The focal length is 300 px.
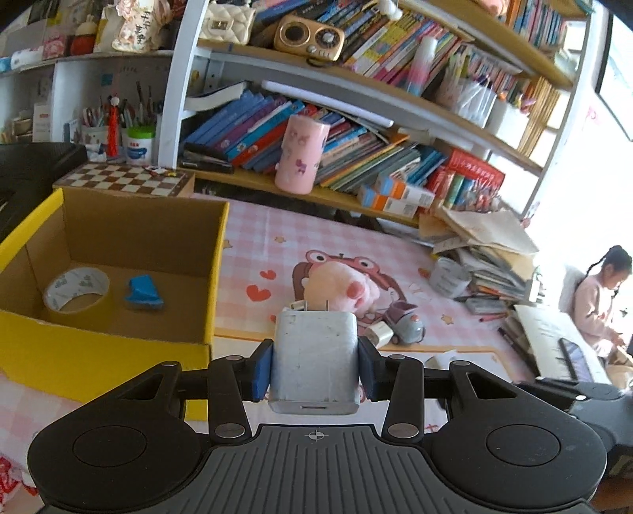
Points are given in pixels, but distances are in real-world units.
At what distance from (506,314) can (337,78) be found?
613mm

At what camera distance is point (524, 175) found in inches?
27.78

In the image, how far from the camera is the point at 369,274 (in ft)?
1.686

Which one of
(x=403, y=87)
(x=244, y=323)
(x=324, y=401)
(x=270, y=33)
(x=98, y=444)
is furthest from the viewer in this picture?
(x=403, y=87)

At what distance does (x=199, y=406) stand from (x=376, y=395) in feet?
0.587

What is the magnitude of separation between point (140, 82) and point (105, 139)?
21.1 centimetres

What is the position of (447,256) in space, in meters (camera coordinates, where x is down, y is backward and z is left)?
(-0.035, -0.634, -0.297)

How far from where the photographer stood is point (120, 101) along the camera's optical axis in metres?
0.606

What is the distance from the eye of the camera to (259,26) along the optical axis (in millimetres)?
451

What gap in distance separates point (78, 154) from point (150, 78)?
32.3cm

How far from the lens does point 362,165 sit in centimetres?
66.6

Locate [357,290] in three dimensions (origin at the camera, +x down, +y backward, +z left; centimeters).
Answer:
(2.1, -33.8, -4.5)

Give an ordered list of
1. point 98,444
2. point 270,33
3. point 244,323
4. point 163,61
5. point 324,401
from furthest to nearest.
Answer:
point 163,61
point 270,33
point 244,323
point 324,401
point 98,444

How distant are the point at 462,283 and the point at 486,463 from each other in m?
0.527

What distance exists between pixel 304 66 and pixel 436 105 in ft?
0.950

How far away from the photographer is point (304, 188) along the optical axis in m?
0.614

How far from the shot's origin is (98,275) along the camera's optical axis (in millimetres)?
274

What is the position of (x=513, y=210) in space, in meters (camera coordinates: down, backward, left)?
(-0.181, -0.711, -0.568)

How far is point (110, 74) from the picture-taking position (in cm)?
58.6

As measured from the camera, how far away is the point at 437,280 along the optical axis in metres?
0.532

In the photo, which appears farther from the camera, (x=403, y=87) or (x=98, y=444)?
(x=403, y=87)

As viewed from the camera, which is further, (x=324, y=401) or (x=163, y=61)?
(x=163, y=61)

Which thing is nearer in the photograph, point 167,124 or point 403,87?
point 167,124
